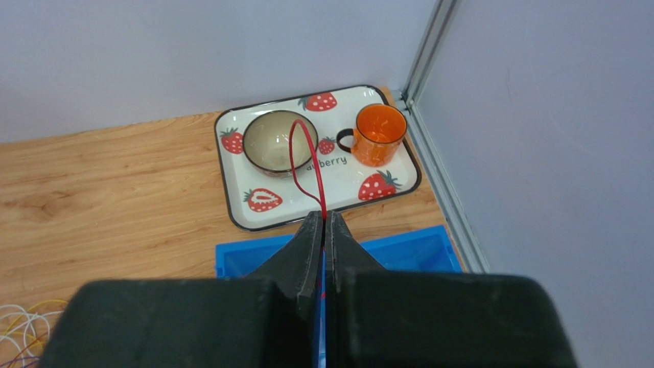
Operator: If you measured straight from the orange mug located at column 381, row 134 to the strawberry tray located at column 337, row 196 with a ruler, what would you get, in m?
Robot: 0.138
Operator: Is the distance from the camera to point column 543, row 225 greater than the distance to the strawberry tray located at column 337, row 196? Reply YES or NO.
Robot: NO.
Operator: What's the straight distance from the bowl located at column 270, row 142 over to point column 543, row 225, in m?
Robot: 0.451
